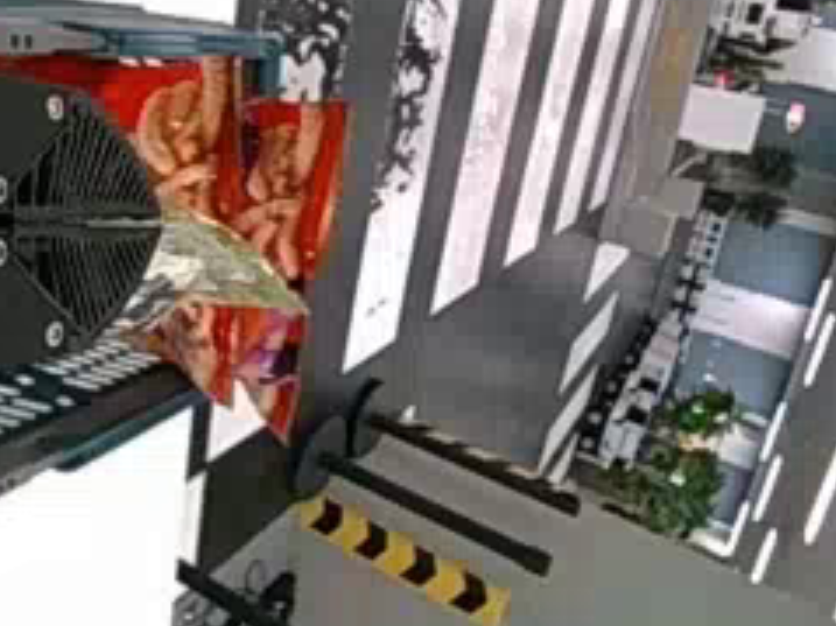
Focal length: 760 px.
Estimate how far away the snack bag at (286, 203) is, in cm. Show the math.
Real span ≈ 7.9 cm
Edges: (280, 272), (297, 105)
Span in the image = √((297 - 280)² + (272 - 105)²) = 168 px
Depth = focal length · real span / span in the image = 760 · 7.9 / 168 = 35.7 cm
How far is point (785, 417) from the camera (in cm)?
1193.0
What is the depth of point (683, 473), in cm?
952.9
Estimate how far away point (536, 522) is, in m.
2.95
